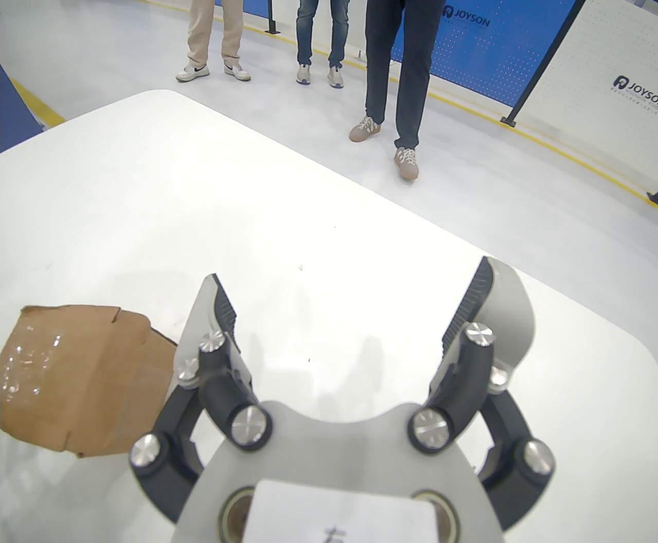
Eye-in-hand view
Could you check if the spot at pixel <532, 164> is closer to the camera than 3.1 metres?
yes
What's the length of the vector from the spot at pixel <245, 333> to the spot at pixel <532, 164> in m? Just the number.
2.47
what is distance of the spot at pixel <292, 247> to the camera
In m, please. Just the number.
0.31
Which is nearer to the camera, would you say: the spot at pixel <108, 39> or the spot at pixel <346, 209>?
spot at pixel <346, 209>
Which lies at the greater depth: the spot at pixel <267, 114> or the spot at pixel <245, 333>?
spot at pixel <267, 114>
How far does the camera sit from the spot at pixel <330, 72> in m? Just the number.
2.24
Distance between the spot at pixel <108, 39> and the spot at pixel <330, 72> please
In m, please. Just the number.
2.56
